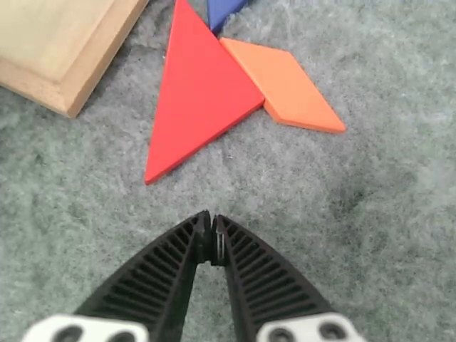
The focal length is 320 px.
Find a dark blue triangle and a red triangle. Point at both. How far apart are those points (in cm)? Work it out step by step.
Dark blue triangle: pixel (222, 10), depth ≈ 16.0 cm
Red triangle: pixel (208, 94), depth ≈ 14.9 cm
Offset in the image plane ≈ 4.5 cm
Depth offset = 16.0 − 14.9 = 1.1 cm
Distance = √(offset in the image plane² + depth offset²) = √(4.5² + 1.1²) = 4.6 cm
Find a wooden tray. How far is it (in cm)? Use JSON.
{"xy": [59, 44], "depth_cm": 14.9}
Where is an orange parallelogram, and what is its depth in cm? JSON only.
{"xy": [295, 102], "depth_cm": 15.7}
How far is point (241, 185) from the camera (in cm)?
15.3
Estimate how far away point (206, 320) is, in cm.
13.9
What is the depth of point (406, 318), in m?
0.152
